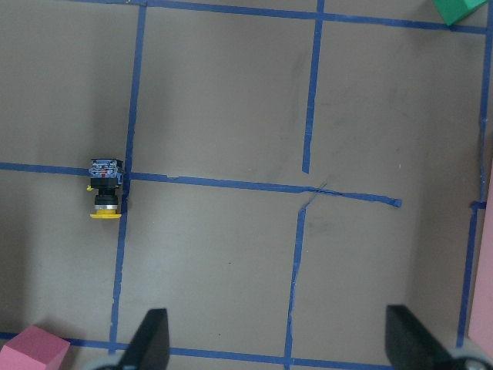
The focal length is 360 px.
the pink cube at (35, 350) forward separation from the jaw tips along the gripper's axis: 26.8 cm
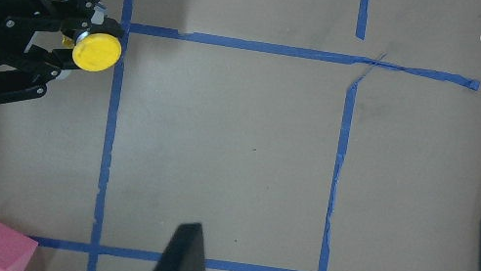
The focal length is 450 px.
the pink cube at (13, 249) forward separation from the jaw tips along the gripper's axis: 26.7 cm
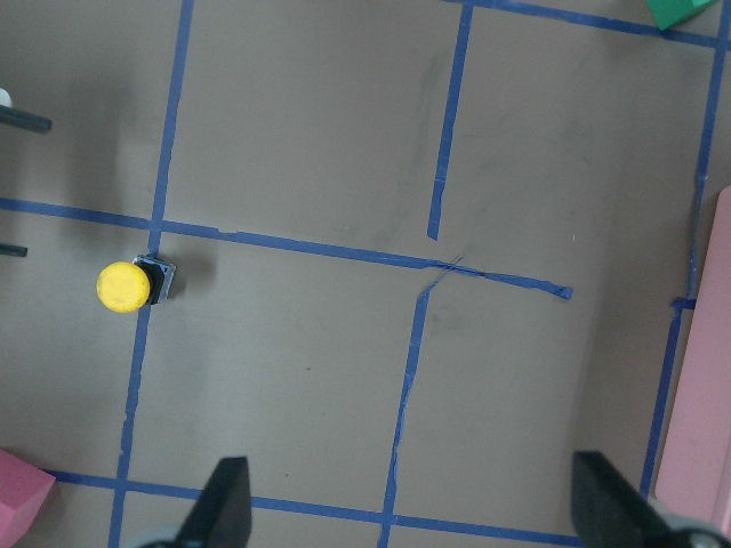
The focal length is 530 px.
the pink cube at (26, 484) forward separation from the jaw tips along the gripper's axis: 26.9 cm
